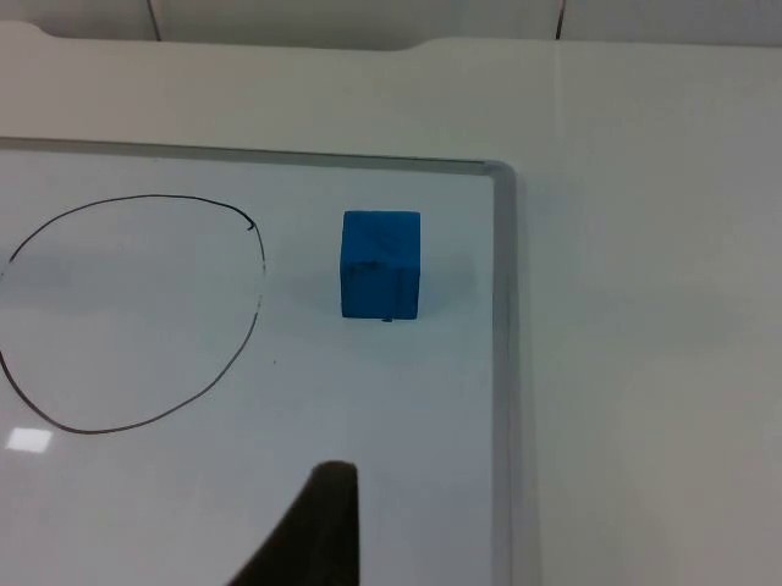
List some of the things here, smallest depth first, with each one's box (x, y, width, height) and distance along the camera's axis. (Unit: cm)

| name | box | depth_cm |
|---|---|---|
| blue cube | [340, 211, 80, 110] | 45.2 |
| whiteboard | [0, 150, 495, 436] | 48.9 |

